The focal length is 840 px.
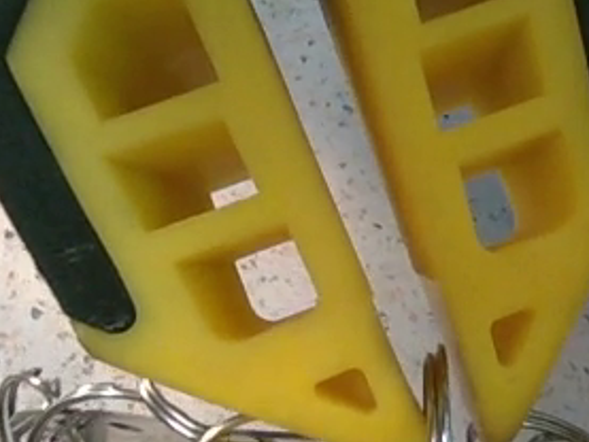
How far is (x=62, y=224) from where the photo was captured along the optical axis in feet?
0.249

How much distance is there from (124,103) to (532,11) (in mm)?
38

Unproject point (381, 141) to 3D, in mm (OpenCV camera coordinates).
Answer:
(8, -7, 78)

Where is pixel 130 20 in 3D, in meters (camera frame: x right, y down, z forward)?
(-0.014, -0.017, 0.074)

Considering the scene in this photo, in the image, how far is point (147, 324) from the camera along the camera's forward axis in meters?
0.079

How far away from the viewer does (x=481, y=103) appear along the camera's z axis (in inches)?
3.41

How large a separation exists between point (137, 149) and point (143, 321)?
0.016 meters

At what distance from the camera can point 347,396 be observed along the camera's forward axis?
84 millimetres

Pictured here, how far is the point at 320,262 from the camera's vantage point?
78mm

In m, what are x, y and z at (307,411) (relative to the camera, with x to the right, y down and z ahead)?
(0.001, 0.018, 0.083)

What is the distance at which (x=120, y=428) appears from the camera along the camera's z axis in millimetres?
231

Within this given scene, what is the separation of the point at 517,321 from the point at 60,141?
4.6 centimetres

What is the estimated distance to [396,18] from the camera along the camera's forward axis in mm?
71

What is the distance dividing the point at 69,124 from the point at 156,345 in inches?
0.85

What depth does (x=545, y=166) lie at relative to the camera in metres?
0.079

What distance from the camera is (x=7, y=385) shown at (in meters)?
0.236
